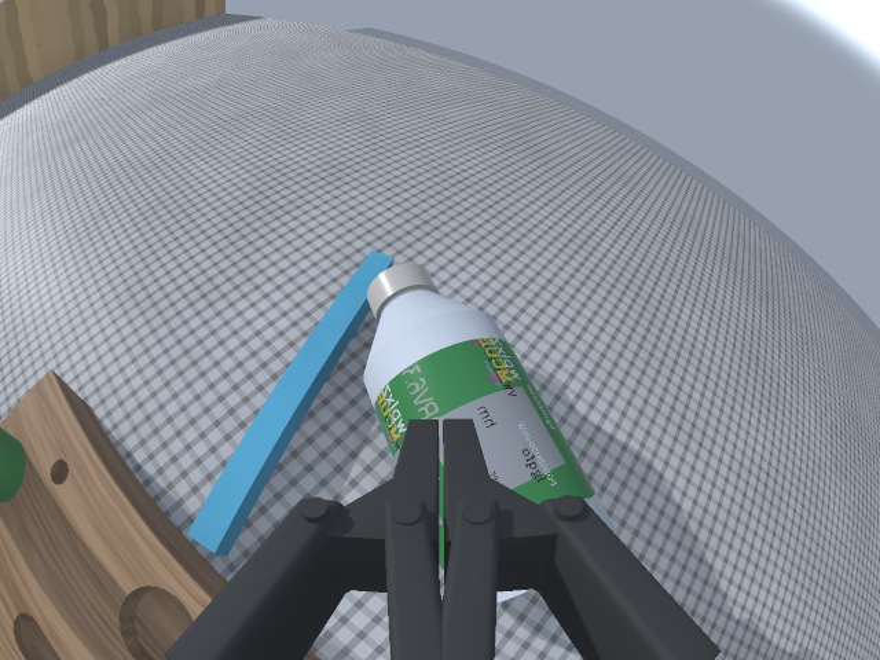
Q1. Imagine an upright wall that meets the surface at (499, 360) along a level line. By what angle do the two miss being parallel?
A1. 68°

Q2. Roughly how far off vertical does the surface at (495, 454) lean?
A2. 77°

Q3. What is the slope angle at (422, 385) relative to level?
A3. 35°

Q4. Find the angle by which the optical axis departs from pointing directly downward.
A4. 38°

